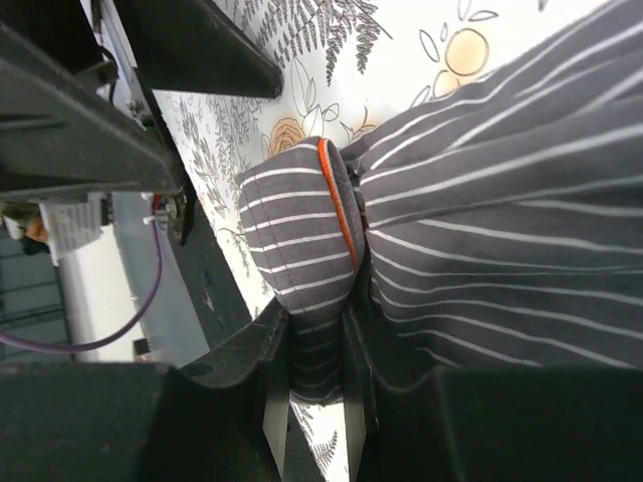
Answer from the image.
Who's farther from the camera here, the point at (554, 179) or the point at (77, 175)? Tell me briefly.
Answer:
The point at (77, 175) is deeper.
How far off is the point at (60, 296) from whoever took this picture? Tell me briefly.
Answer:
About 277.7 centimetres.
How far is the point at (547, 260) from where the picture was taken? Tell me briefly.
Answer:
8.3 centimetres from the camera.
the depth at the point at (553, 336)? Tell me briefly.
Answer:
It's roughly 9.1 centimetres from the lens.
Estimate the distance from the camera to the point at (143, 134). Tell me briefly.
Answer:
11.5 centimetres from the camera.
